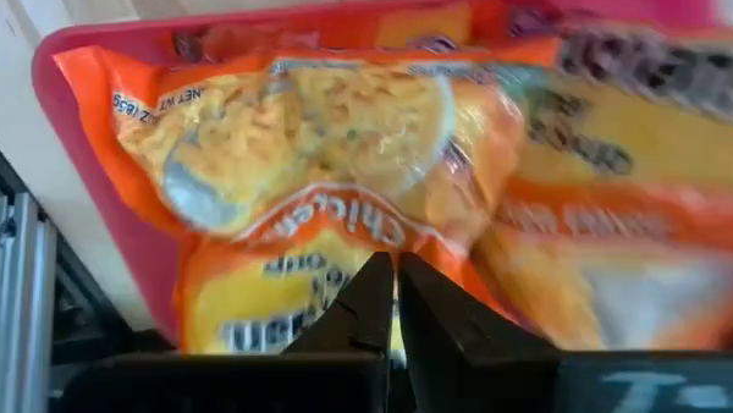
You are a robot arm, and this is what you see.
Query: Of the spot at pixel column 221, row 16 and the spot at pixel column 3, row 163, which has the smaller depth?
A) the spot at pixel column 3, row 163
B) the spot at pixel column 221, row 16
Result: B
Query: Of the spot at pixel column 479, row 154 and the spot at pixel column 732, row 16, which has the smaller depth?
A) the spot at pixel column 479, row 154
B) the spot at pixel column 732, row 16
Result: A
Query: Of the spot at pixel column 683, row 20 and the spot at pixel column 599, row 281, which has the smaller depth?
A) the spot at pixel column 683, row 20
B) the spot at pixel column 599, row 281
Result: B
